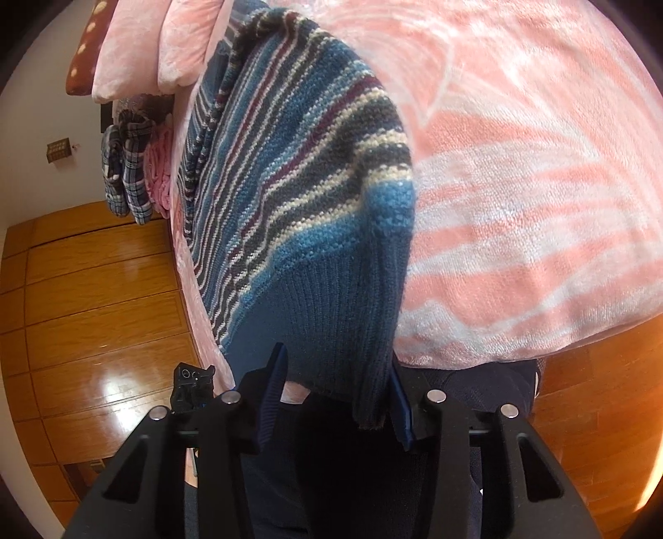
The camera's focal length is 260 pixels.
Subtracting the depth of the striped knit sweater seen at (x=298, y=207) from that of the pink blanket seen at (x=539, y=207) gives -9cm.
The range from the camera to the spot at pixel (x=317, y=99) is 13cm.
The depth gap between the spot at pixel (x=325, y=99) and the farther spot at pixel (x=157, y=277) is 169cm.
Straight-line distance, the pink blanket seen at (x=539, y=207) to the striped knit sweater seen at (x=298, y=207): 13cm.
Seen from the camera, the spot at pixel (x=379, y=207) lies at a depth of 10cm.
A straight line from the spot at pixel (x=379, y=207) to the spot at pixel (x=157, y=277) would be 228cm long.
